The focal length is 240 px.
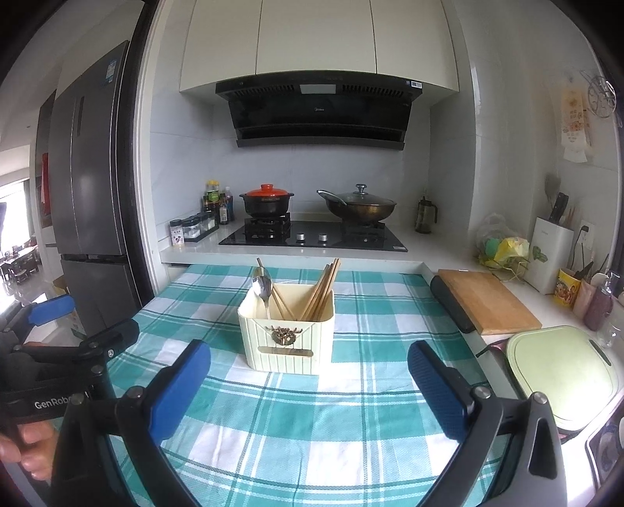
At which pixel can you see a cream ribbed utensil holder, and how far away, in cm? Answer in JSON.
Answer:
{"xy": [286, 339], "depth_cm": 37.9}

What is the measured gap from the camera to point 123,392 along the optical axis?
31.4 cm

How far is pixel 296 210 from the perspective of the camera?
1.335 metres

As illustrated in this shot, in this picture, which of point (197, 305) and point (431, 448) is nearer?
point (431, 448)

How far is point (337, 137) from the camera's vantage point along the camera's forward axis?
107.8 centimetres

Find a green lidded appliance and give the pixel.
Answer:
[561,374]

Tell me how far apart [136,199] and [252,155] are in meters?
0.726

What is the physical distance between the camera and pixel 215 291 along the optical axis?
0.697 metres

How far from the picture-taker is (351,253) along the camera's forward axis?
2.800 ft

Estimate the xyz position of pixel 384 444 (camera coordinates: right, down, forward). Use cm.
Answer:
(11.3, 26.0, 27.4)

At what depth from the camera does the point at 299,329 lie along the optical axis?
371mm

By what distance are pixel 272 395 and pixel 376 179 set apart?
3.926 ft

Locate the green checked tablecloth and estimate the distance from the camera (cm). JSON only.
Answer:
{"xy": [312, 421], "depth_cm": 32.3}

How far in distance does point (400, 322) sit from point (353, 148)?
1.001 meters

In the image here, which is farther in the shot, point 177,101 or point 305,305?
point 177,101

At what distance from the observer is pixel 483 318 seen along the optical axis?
41.8cm

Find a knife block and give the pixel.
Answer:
[549, 249]

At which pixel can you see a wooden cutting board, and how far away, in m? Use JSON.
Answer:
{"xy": [488, 300], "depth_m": 0.484}

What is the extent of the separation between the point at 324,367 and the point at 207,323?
1.023ft

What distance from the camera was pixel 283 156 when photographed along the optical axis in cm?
122.0

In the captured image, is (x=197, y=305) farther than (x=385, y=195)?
No

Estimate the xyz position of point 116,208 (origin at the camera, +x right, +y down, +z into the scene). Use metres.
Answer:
(-0.804, -0.257, 0.743)
